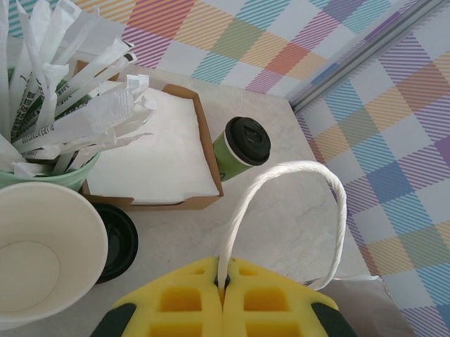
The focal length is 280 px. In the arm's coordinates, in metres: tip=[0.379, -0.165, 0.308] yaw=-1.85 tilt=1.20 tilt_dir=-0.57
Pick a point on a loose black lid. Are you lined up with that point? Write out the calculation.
Loose black lid: at (119, 242)
Where the gripper would land, going straight down: below the image
Gap right in the image ≈ 0.035 m
Gap up in the image ≈ 0.107 m
Image right, in the arm's axes = (cos(yaw), sin(yaw)) = (cos(-1.85), sin(-1.85)) = (-0.276, -0.961)
Image up, in the arm's axes = (-sin(yaw), cos(yaw)) = (0.961, -0.276)
Move = gap right · image right + gap up · image up = 0.035 · (-0.276, -0.961) + 0.107 · (0.961, -0.276) = (0.093, -0.063) m
New position = tip + move = (0.379, -0.165) + (0.093, -0.063) = (0.472, -0.228) m
Distance to move = √(0.093² + (-0.063)²) = 0.112 m
Lined up (within 0.02 m)? 0.112 ≥ 0.02, so no
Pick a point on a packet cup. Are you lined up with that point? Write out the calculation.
Packet cup: at (42, 175)
Where the gripper would land, going straight down: below the image
Gap right in the image ≈ -0.066 m
Gap up in the image ≈ 0.089 m
Image right, in the arm's axes = (cos(yaw), sin(yaw)) = (cos(-1.85), sin(-1.85)) = (-0.276, -0.961)
Image up, in the arm's axes = (-sin(yaw), cos(yaw)) = (0.961, -0.276)
Move = gap right · image right + gap up · image up = -0.066 · (-0.276, -0.961) + 0.089 · (0.961, -0.276) = (0.104, 0.039) m
New position = tip + move = (0.379, -0.165) + (0.104, 0.039) = (0.483, -0.126) m
Distance to move = √(0.104² + 0.039²) = 0.111 m
Lined up (within 0.02 m)? 0.111 ≥ 0.02, so no
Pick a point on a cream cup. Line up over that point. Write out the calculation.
Cream cup: at (42, 260)
Where the gripper would land, going straight down: below the image
Gap right in the image ≈ -0.041 m
Gap up in the image ≈ 0.061 m
Image right, in the arm's axes = (cos(yaw), sin(yaw)) = (cos(-1.85), sin(-1.85)) = (-0.276, -0.961)
Image up, in the arm's axes = (-sin(yaw), cos(yaw)) = (0.961, -0.276)
Move = gap right · image right + gap up · image up = -0.041 · (-0.276, -0.961) + 0.061 · (0.961, -0.276) = (0.070, 0.023) m
New position = tip + move = (0.379, -0.165) + (0.070, 0.023) = (0.449, -0.142) m
Distance to move = √(0.070² + 0.023²) = 0.074 m
Lined up before the move (within 0.02 m)? 0.074 ≥ 0.02, so no
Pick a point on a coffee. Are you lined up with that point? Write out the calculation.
Coffee: at (246, 140)
Where the gripper would land, going straight down: below the image
Gap right in the image ≈ 0.160 m
Gap up in the image ≈ 0.262 m
Image right, in the arm's axes = (cos(yaw), sin(yaw)) = (cos(-1.85), sin(-1.85)) = (-0.276, -0.961)
Image up, in the arm's axes = (-sin(yaw), cos(yaw)) = (0.961, -0.276)
Move = gap right · image right + gap up · image up = 0.160 · (-0.276, -0.961) + 0.262 · (0.961, -0.276) = (0.208, -0.226) m
New position = tip + move = (0.379, -0.165) + (0.208, -0.226) = (0.587, -0.391) m
Distance to move = √(0.208² + (-0.226)²) = 0.307 m
Lined up (within 0.02 m)? 0.307 ≥ 0.02, so no
